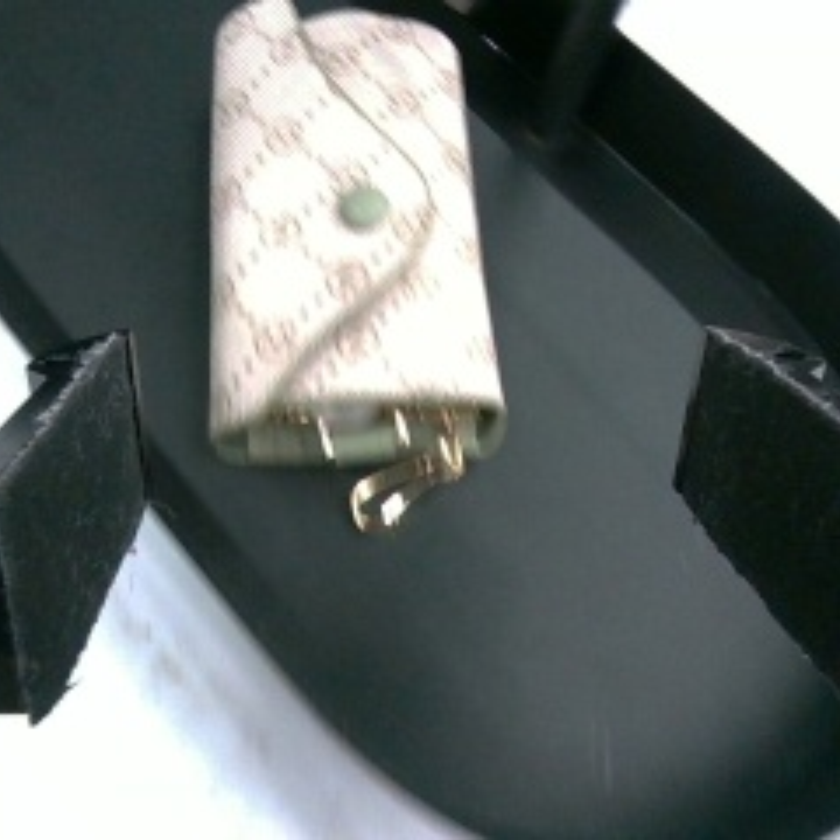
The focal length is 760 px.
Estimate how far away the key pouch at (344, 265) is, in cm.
15.8
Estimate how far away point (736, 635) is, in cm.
16.1
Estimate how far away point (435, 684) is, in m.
0.154
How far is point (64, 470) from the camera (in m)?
0.083
